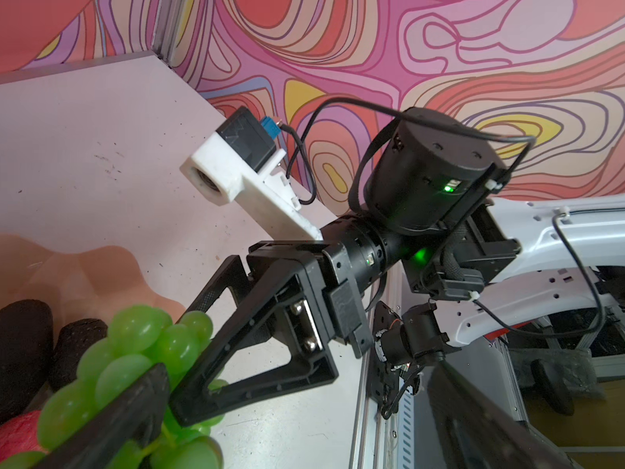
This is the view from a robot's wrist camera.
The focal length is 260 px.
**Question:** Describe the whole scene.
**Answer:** A black robotic gripper on a white arm reaches over a pale tabletop, with a bunch of green grapes and some dark objects at the lower left. Behind it is a wall or backdrop with a colourful swirling pattern in pink, orange, yellow and purple. Another black mechanism and some clutter can be seen at the lower right.

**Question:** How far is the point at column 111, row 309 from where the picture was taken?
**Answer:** 11.0 inches

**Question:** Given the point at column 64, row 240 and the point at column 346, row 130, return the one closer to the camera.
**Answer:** the point at column 64, row 240

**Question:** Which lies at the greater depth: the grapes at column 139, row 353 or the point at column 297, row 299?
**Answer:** the point at column 297, row 299

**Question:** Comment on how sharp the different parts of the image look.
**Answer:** The middle of the image is fairly sharp, while the dark shapes closest to the camera along the bottom edge are blurry.

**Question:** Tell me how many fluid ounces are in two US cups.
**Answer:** 16 fluid ounces

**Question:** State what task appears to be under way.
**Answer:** A robot seems to be picking up or handling a bunch of green grapes.

